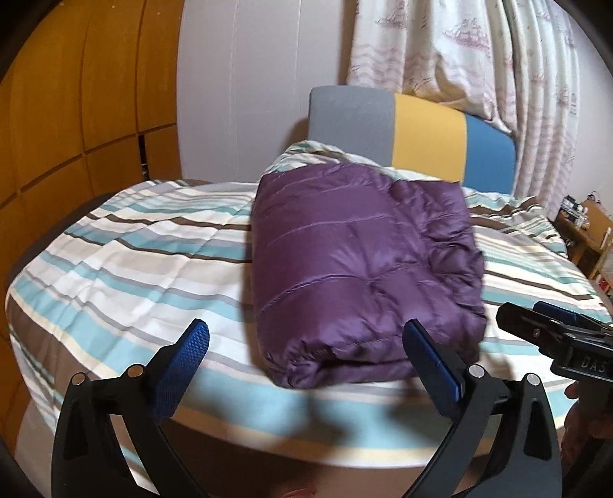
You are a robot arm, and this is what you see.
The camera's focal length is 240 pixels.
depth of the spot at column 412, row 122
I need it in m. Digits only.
0.853

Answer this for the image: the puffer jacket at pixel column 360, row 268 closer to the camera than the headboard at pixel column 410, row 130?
Yes

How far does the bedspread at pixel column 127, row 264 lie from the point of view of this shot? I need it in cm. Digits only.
25.1

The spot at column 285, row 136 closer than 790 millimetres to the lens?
No

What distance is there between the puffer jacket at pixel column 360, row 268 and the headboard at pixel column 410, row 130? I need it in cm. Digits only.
98.1

